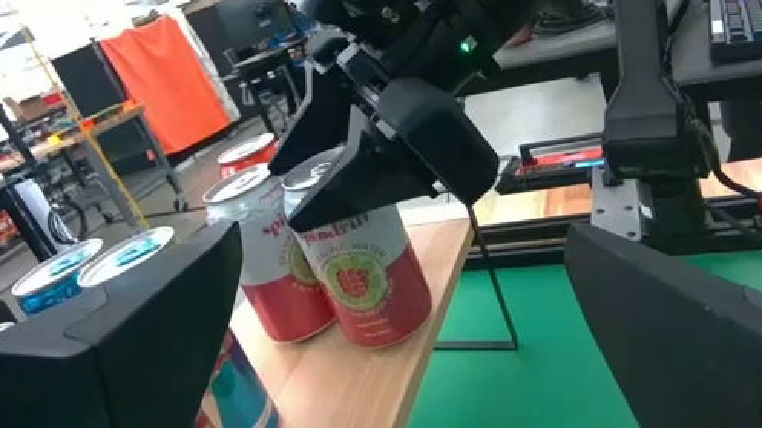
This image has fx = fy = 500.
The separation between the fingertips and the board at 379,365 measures 23 cm.
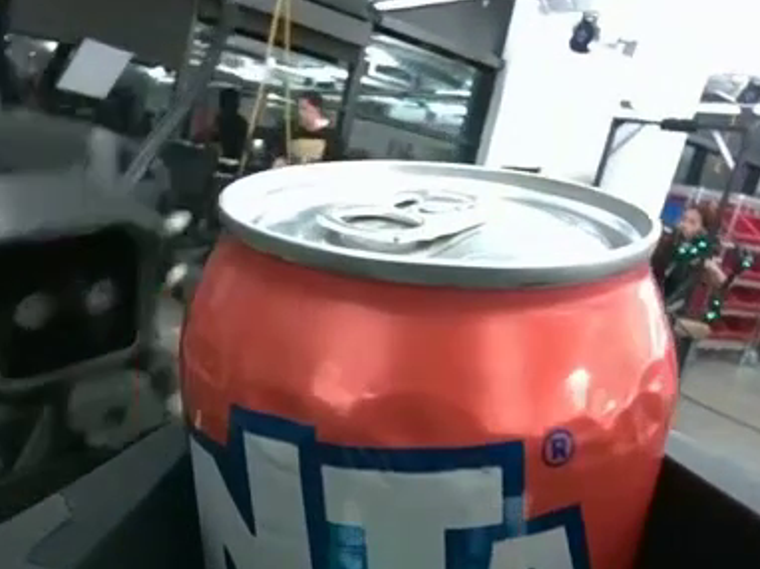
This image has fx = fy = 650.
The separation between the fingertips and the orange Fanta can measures 5 cm.
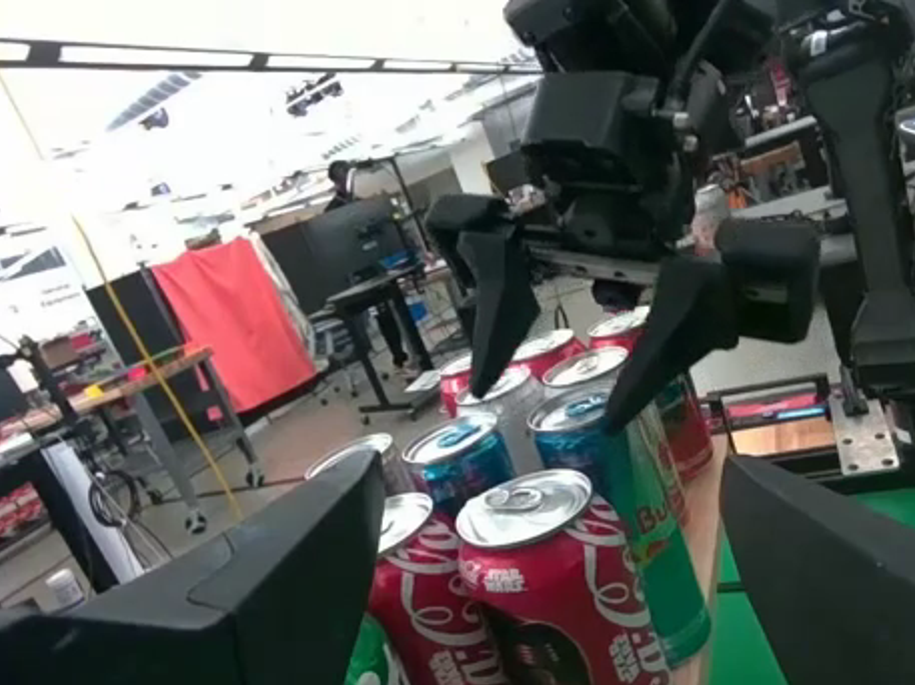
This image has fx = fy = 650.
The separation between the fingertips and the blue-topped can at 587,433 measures 19 cm.
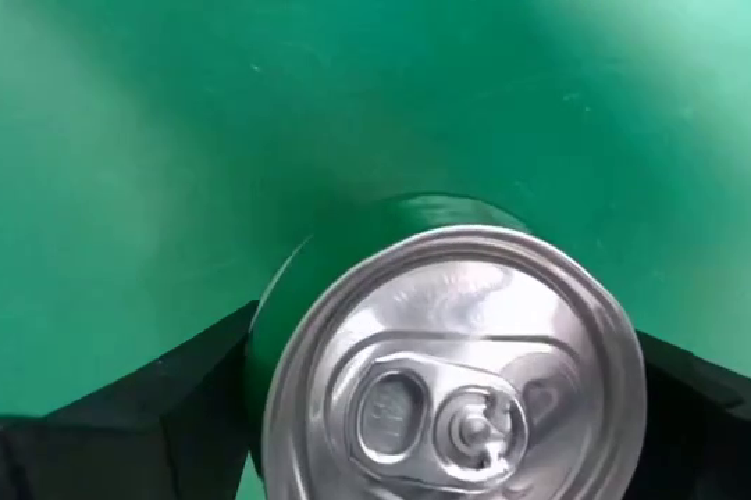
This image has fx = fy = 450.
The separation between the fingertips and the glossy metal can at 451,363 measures 4 cm.
